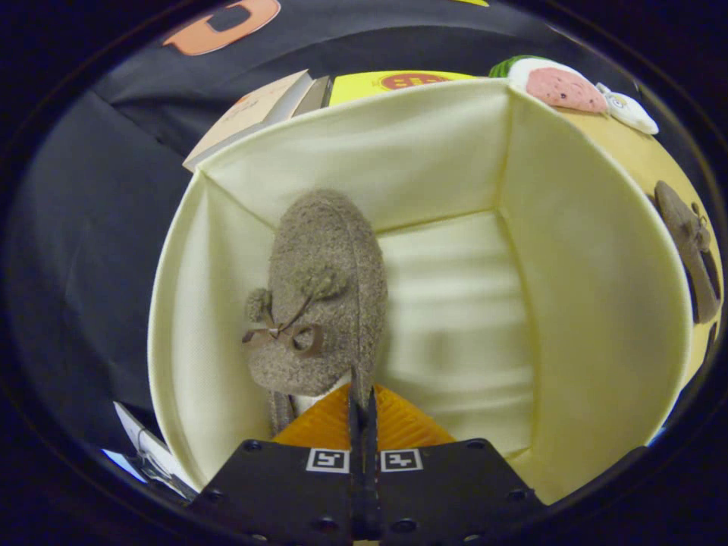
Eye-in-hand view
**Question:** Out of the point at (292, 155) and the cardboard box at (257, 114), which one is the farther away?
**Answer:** the cardboard box at (257, 114)

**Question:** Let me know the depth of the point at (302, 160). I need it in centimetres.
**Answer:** About 12.9 centimetres from the camera.

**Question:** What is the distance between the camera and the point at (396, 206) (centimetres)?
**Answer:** It's 19.1 centimetres away.

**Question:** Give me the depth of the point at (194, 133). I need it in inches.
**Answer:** About 19.1 inches from the camera.

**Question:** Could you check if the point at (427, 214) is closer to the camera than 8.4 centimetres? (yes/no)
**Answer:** no

